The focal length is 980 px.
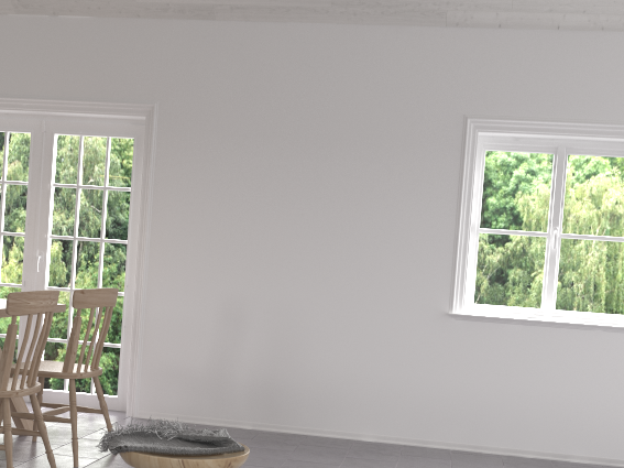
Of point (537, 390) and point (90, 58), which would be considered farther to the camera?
point (90, 58)

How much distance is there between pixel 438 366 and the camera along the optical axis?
615 cm

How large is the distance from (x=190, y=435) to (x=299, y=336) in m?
3.09

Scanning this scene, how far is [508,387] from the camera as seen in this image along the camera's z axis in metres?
6.08

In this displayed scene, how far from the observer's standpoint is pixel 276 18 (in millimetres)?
6357

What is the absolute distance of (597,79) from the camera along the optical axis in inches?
240

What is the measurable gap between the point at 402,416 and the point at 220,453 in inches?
127

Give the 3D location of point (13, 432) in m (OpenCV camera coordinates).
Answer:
(-1.40, 0.93, 4.49)

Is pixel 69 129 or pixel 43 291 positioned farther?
pixel 69 129

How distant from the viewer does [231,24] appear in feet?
21.1

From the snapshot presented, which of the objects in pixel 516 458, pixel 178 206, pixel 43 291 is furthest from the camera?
pixel 178 206

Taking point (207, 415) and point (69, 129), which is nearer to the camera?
point (207, 415)

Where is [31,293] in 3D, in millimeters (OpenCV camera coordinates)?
(-1210, 256, 4164)

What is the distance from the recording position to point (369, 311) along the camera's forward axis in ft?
20.4

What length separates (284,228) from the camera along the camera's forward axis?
633 cm

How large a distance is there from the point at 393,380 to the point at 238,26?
249 cm

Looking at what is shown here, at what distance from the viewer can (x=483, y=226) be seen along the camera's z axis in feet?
20.8

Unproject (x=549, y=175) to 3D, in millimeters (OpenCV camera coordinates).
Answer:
(1511, -367, 6307)

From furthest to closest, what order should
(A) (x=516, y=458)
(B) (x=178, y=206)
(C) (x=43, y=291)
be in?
1. (B) (x=178, y=206)
2. (A) (x=516, y=458)
3. (C) (x=43, y=291)

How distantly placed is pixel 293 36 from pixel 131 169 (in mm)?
1425

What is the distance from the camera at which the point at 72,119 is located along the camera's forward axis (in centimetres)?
678

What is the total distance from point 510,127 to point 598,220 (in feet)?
2.70

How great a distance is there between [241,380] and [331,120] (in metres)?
1.78
